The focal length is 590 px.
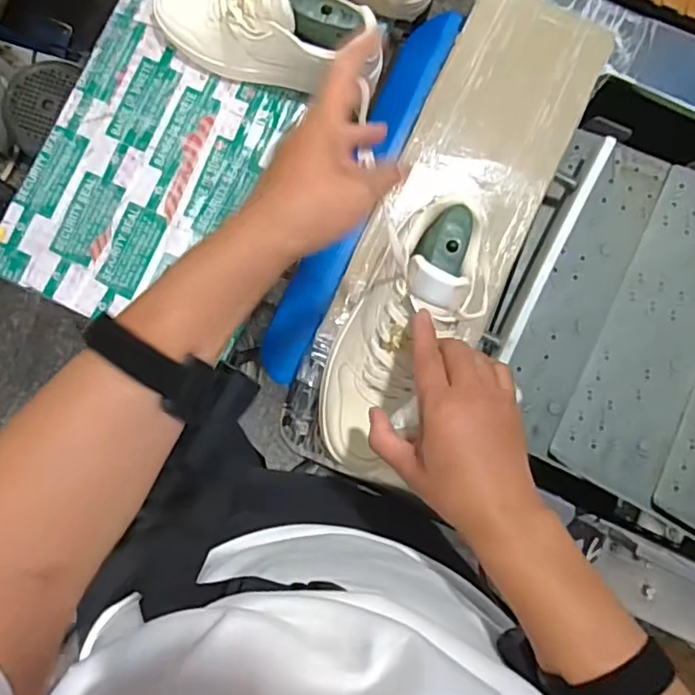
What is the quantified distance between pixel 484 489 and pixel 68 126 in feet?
2.070

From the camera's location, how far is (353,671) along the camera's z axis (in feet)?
1.019

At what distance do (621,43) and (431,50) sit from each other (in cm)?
21.0

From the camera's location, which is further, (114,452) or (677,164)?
(677,164)

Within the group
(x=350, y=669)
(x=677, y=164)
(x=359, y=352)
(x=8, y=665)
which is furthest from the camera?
(x=677, y=164)

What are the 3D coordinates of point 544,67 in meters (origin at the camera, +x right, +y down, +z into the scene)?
(0.217, -0.310, 0.632)

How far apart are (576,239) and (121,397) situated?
0.565 m

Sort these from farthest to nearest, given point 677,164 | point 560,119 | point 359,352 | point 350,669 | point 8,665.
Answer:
point 677,164 → point 560,119 → point 359,352 → point 350,669 → point 8,665

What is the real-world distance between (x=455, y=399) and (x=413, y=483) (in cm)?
7.2

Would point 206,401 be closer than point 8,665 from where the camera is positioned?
No

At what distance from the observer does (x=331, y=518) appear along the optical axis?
1.840ft

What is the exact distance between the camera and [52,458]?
0.999ft

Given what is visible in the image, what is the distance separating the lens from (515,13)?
24.70 inches

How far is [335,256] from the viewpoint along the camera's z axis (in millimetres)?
689

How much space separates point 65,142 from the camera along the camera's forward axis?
0.688m

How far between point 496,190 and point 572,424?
0.918ft

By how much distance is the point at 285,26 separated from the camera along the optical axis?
22.89 inches

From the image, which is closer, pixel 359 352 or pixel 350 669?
pixel 350 669

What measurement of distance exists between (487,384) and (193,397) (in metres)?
0.222

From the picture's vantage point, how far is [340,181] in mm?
363

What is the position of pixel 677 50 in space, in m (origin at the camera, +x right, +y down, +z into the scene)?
(0.358, -0.324, 0.627)

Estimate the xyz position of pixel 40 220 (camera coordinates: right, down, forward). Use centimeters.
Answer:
(-37.3, -15.5, 68.9)

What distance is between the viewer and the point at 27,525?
294 mm
